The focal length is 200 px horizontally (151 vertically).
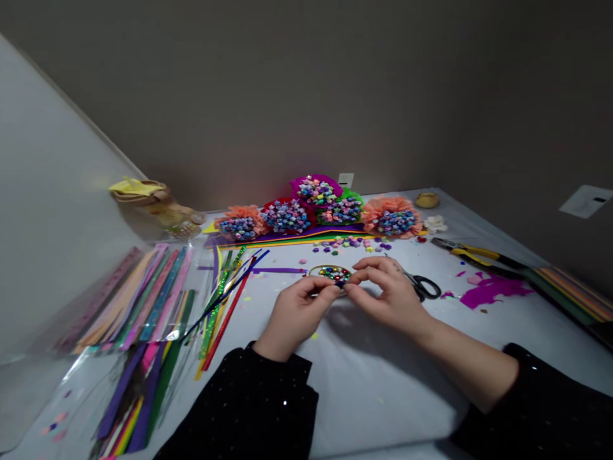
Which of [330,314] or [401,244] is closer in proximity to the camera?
[330,314]

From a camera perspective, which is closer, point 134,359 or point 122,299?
point 134,359

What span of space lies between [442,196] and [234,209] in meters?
0.58

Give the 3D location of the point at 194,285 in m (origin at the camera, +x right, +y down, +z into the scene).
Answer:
(-0.215, 0.144, 0.406)

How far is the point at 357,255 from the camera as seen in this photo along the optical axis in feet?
1.36

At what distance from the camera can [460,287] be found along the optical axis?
1.086ft

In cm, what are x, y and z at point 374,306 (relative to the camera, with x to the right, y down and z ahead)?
(8.0, 11.8, 22.8)

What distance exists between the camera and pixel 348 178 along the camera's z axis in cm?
55.5

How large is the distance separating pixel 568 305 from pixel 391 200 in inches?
13.44

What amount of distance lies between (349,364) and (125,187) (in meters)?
0.56

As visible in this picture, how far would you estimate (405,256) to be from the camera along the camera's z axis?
0.40 meters

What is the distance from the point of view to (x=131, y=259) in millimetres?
450

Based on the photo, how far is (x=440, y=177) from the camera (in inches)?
28.61

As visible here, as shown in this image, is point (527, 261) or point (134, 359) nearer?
point (134, 359)

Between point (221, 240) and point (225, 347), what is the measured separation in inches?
10.55

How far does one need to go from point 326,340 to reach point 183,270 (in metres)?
0.33

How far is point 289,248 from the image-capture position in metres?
0.46

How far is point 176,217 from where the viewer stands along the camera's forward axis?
1.643ft

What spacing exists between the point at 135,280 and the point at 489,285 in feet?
2.14

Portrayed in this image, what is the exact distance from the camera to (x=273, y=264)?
16.76 inches

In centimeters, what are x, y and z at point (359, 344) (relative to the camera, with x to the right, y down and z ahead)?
(7.8, 21.9, 28.5)
